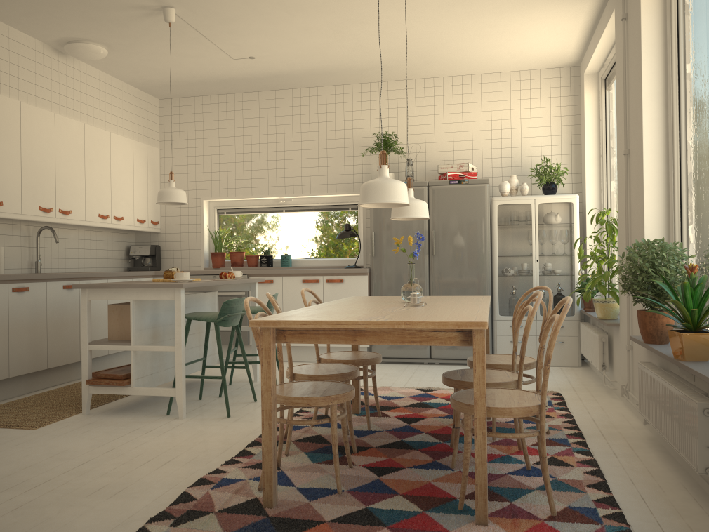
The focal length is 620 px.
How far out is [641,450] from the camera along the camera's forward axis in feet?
10.4

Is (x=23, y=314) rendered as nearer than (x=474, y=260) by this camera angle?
Yes

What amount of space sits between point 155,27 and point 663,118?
382 centimetres

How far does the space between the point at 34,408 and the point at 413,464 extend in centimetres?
283

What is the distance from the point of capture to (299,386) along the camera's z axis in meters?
2.82

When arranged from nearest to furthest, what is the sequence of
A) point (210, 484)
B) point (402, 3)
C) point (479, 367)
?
1. point (479, 367)
2. point (210, 484)
3. point (402, 3)

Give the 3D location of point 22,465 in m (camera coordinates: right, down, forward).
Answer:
(-1.63, 0.98, 3.07)

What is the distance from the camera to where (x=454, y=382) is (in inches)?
115

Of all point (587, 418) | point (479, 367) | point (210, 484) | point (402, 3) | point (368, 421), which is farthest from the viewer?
point (402, 3)

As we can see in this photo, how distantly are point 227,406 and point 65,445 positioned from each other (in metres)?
0.96

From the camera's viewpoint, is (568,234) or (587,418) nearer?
(587,418)

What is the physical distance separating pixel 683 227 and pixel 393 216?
1.61 metres

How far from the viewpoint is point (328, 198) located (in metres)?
6.84

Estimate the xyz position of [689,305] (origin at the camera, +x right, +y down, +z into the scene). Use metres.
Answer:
(1.42, 0.17, 2.64)

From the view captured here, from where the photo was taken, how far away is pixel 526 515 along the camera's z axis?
2.37 m

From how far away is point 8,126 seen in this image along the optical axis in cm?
489

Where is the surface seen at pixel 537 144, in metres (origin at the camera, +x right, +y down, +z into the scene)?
(1.83, -1.22, 6.21)

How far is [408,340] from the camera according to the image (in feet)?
7.80

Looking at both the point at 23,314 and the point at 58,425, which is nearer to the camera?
the point at 58,425

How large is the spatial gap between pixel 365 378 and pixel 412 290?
2.52 feet

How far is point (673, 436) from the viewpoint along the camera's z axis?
2.72m

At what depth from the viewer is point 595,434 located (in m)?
3.49

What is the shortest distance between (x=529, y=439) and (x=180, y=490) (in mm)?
1825
